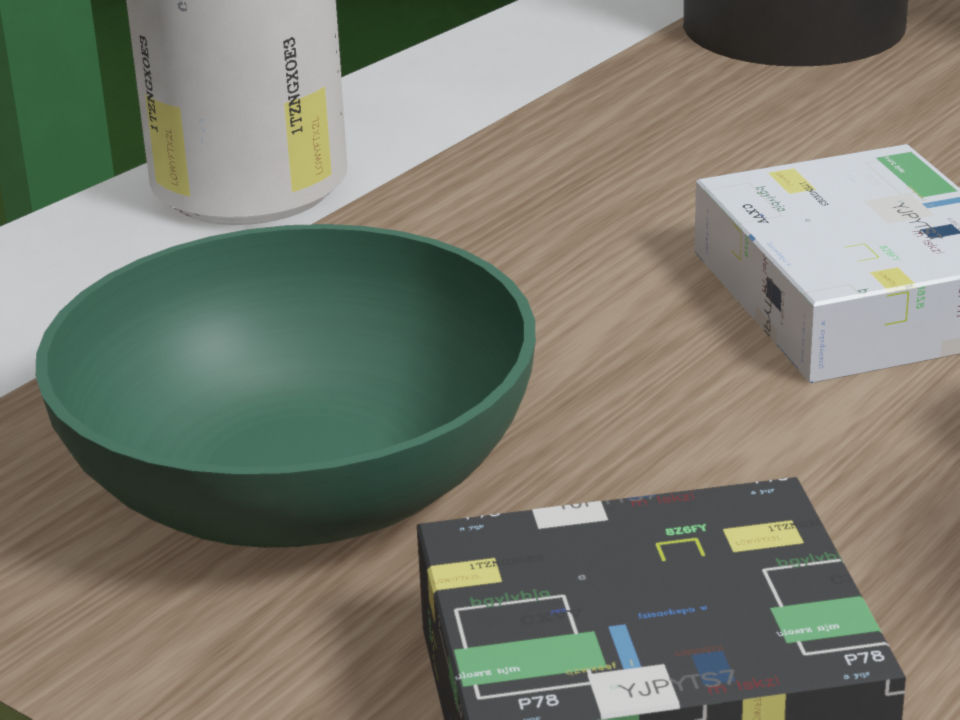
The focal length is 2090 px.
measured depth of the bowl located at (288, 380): 590 mm
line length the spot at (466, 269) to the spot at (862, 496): 123 mm
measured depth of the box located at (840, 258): 602 mm
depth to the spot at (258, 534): 501 mm
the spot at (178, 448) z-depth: 567 mm
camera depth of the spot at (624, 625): 448 mm
